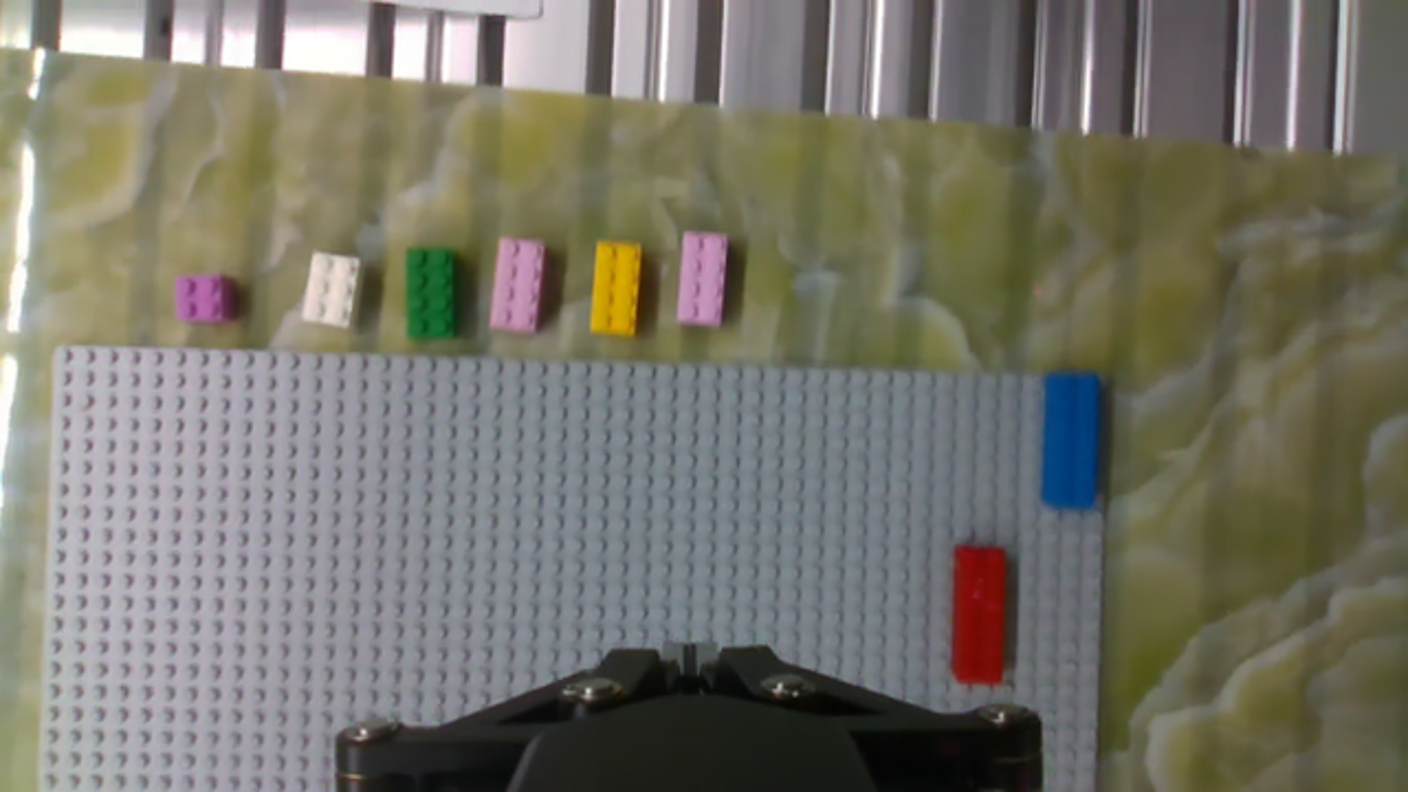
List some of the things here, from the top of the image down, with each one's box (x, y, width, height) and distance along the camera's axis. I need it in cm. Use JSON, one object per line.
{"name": "pink lego brick", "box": [678, 231, 50, 97], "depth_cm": 35.9}
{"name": "pink lego brick", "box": [491, 238, 55, 94], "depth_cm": 35.5}
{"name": "yellow lego brick", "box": [590, 242, 52, 95], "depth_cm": 35.8}
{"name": "green lego brick", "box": [407, 249, 48, 90], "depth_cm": 35.4}
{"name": "white lego brick", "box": [301, 253, 62, 75], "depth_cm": 35.3}
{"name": "pink lego brick", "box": [176, 275, 62, 48], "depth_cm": 35.1}
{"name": "gray lego baseplate", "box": [42, 348, 1060, 444], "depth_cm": 35.7}
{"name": "blue lego brick", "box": [1041, 372, 61, 136], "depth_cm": 36.0}
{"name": "red lego brick", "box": [950, 546, 58, 138], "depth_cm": 35.7}

